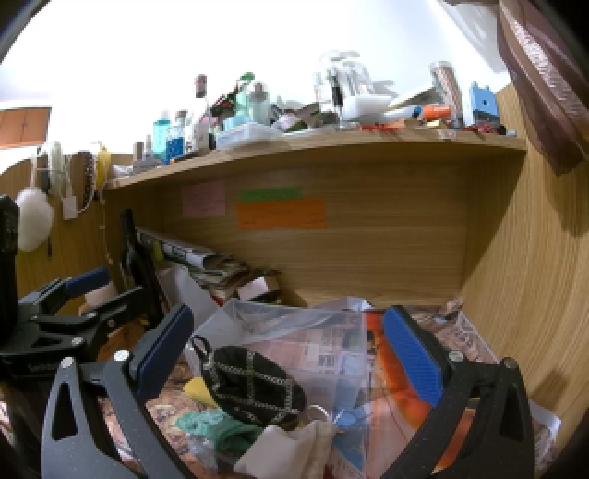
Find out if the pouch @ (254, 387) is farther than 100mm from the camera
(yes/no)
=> Yes.
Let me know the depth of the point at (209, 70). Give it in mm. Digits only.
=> 447
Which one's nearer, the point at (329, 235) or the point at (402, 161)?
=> point at (402, 161)
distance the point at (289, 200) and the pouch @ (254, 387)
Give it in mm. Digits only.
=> 368
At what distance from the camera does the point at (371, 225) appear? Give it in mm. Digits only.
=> 442
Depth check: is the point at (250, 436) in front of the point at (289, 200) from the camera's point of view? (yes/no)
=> Yes.
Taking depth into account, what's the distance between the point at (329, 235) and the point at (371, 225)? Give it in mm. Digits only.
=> 91
